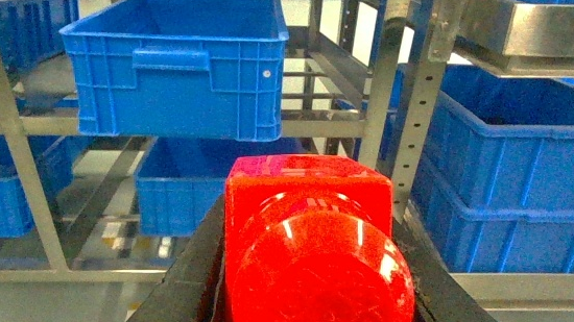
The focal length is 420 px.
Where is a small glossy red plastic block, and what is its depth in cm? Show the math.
Location: (319, 287)
Endpoints: (226, 256), (401, 256)
Size in the image = 401 - 226 = 175 px
Real size ~ 2.8 cm
Depth = focal length * real size / size in the image = 420 * 2.8 / 175 = 6.7 cm
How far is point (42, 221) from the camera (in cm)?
87.3
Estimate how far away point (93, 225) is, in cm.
115.2
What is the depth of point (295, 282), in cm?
6.4
